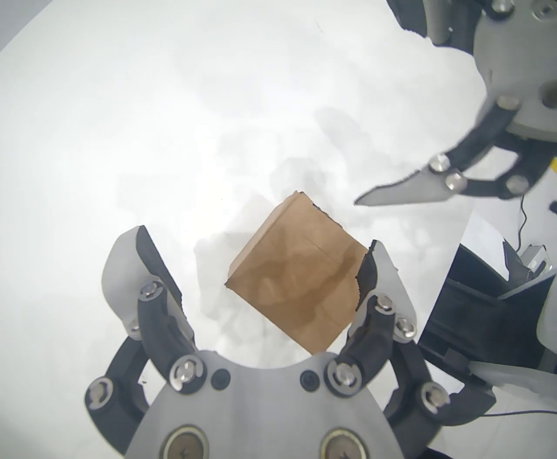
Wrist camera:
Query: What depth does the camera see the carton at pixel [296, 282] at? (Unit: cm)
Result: 13.1 centimetres.
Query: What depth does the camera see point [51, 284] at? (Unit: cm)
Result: 18.2 centimetres.
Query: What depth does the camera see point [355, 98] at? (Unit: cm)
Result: 25.3 centimetres.
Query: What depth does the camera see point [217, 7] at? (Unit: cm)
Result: 23.4 centimetres.
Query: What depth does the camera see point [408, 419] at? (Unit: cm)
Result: 5.5 centimetres.
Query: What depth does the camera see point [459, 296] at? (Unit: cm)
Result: 54.4 centimetres.
